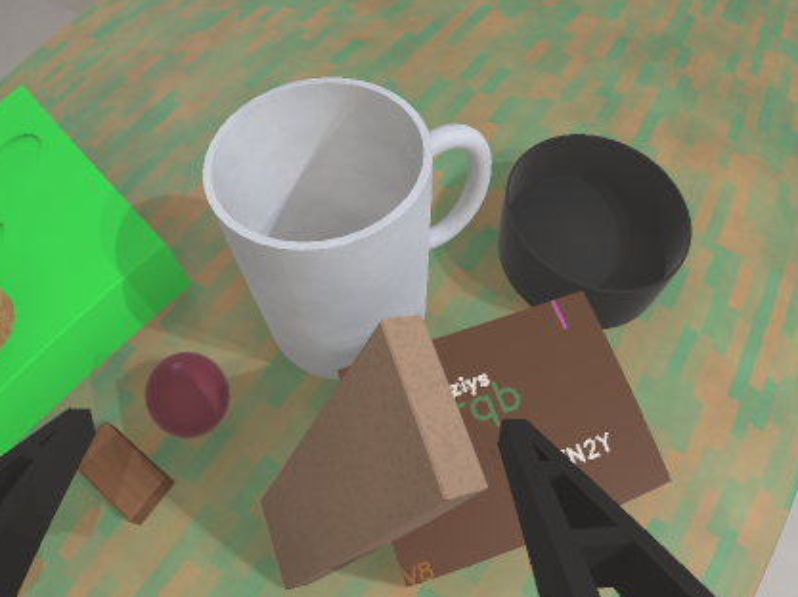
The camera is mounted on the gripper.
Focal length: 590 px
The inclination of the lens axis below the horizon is 62°.
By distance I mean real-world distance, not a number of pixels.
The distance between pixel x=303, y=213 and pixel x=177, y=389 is 10 centimeters.
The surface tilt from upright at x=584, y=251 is 90°.
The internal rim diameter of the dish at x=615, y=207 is 9 centimeters.
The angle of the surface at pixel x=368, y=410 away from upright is 24°.
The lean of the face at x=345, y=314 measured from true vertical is 0°.
